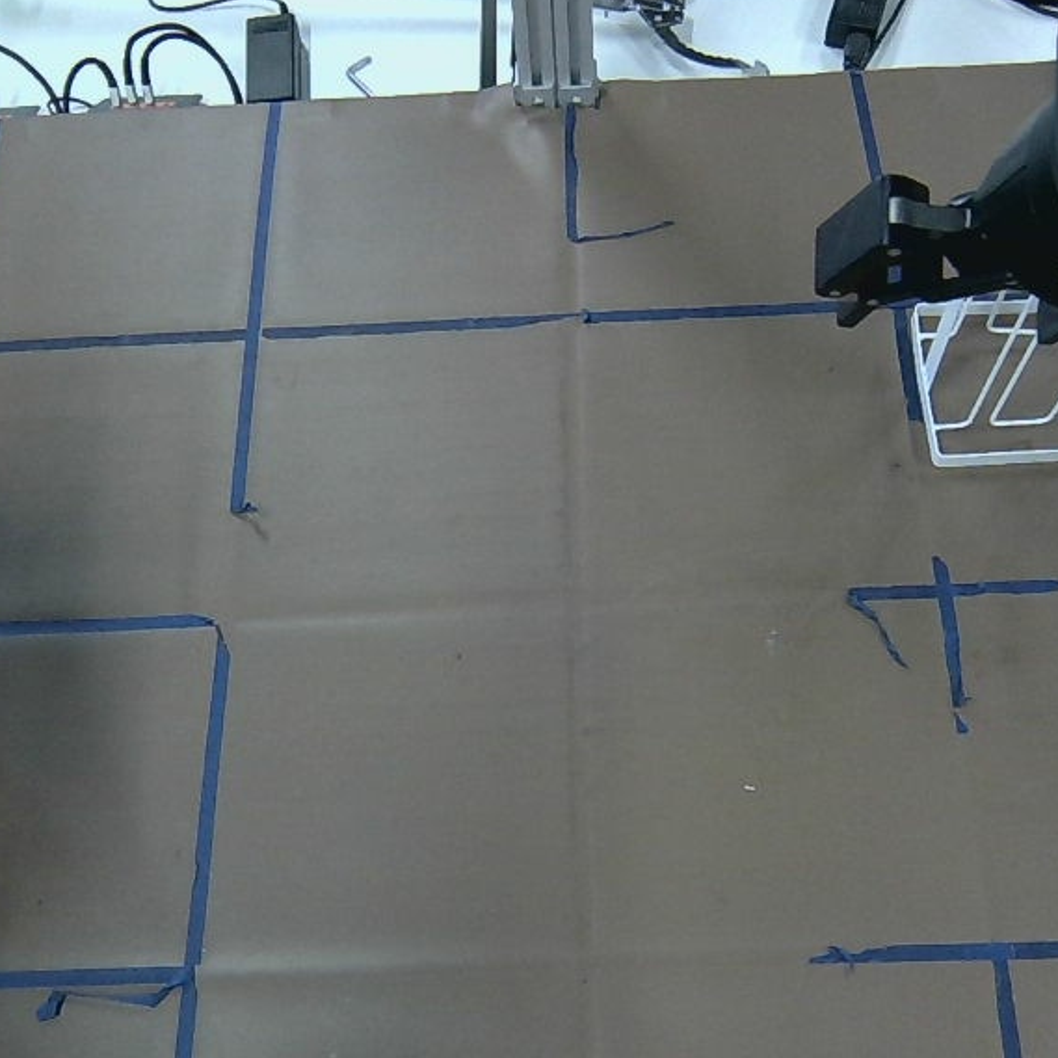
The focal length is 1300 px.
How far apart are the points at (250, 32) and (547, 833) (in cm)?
84.1
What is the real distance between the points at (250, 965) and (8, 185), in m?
0.690
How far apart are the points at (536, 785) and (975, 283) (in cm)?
44.9
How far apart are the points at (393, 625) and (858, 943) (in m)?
0.364
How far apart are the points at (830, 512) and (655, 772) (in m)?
0.226
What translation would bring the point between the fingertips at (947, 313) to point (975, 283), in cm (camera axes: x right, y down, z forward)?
-1.6, 0.9, -8.6
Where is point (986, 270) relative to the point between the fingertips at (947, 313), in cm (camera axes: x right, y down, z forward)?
-1.2, 0.5, -8.8
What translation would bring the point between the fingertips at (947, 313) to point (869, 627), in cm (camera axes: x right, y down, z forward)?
3.8, 13.9, 29.4
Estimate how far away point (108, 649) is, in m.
0.894
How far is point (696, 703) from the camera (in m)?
0.852
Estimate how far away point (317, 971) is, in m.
0.797
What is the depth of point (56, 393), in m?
0.984
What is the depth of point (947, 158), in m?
1.027
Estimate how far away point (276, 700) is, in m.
0.869
